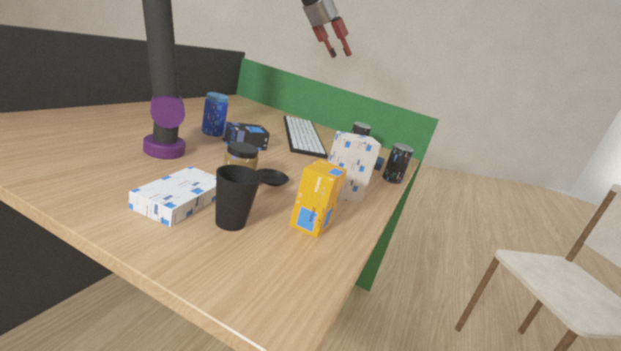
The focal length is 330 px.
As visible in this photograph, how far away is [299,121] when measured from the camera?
147.1 cm

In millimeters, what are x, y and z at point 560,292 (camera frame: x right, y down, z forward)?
(937, 440, 1255)

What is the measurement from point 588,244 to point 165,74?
69.95 inches

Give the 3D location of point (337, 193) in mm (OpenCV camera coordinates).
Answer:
(58, 38, 702)

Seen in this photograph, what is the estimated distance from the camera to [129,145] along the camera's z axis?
0.86 metres

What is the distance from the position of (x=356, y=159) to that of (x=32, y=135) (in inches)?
30.14

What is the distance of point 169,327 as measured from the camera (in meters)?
1.24

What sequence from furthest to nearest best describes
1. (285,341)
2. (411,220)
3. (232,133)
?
(411,220) → (232,133) → (285,341)

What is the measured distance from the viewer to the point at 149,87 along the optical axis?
122.6 cm

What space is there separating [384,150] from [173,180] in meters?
0.97

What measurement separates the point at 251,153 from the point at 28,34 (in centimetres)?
65.5

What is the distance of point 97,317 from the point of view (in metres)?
1.21

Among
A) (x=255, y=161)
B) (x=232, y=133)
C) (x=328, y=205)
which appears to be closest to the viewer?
(x=328, y=205)

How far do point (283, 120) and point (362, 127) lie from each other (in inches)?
16.80

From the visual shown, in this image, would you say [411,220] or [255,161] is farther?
[411,220]

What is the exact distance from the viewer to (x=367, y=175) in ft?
2.83

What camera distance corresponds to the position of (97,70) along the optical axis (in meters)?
1.03

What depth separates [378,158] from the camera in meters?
1.21

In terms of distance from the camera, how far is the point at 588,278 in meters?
1.42

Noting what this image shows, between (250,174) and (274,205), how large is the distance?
0.448 feet

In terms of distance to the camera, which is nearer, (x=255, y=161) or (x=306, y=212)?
(x=306, y=212)

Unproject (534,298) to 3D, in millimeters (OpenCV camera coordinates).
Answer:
(1349, 744, 2020)
